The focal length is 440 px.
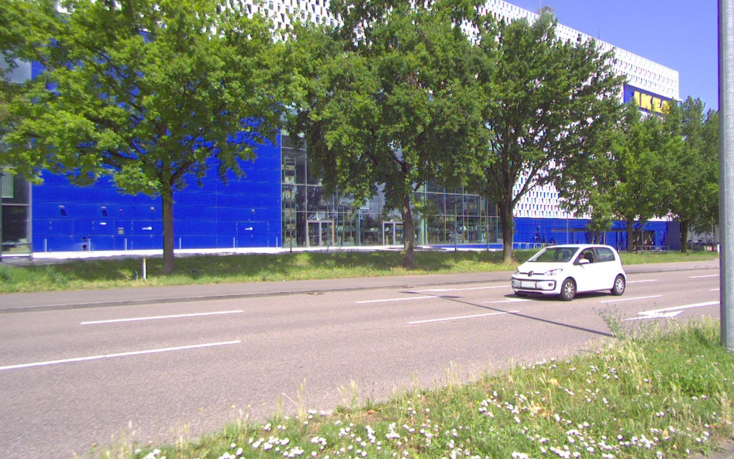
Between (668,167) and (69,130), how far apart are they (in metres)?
43.6

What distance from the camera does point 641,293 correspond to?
1245cm

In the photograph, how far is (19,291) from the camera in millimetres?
12921

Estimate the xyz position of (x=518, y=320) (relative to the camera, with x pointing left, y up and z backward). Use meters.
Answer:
(-2.75, -1.59, -8.05)

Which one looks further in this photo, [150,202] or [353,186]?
[150,202]

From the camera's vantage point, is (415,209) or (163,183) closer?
(163,183)

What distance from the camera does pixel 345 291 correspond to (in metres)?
14.1

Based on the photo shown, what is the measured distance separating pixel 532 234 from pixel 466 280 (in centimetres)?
3996

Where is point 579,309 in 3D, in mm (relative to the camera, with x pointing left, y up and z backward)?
(-4530, -1644, -9457)

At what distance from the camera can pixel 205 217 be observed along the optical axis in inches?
1328

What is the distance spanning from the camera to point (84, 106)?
14.9 meters

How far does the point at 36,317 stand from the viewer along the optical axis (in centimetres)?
923

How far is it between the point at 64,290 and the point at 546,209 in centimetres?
5389

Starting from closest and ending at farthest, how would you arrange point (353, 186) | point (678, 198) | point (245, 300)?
1. point (245, 300)
2. point (353, 186)
3. point (678, 198)

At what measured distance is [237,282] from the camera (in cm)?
1553

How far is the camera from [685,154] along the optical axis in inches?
1523

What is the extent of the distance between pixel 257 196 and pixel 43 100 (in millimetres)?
21605

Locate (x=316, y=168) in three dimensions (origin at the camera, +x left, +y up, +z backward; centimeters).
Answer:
(283, 326, -2479)

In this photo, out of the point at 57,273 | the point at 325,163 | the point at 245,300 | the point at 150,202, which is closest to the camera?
the point at 245,300

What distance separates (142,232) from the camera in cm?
3136

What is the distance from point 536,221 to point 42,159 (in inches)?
2040

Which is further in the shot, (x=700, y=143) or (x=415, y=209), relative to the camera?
(x=700, y=143)

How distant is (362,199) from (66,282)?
11.6 m
